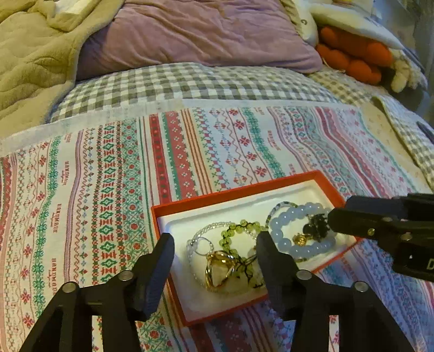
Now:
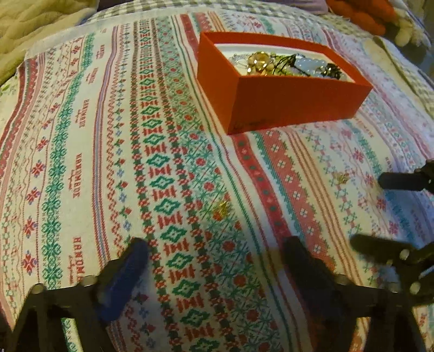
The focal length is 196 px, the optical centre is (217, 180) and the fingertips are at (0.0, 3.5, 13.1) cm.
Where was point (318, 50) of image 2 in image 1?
[308, 178]
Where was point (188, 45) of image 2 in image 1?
[154, 173]
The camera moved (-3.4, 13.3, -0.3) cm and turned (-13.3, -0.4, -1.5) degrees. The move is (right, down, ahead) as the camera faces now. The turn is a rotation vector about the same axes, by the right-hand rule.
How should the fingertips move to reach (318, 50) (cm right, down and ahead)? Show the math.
In image 1: (308, 178)
Lens distortion: too large to triangulate
Depth ~ 20.0 cm
Right of the camera ~ 14.1 cm
Down from the camera ~ -18.1 cm
From the fingertips = (right, down, depth) - fingertips = (14.1, -18.1, 20.0) - (0.0, 3.5, 13.1) = (14.1, -21.6, 6.9) cm
Would the fingertips close on that exact spot? no
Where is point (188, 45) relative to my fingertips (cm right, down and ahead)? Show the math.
In image 1: (154, 173)
Lens distortion: too large to triangulate
Depth ~ 22.8 cm
Right of the camera ~ -4.1 cm
Down from the camera ~ -19.3 cm
From the fingertips = (right, down, depth) - fingertips = (-4.1, -19.3, 22.8) - (0.0, 3.5, 13.1) = (-4.1, -22.8, 9.7) cm
Would the fingertips close on that exact spot? no
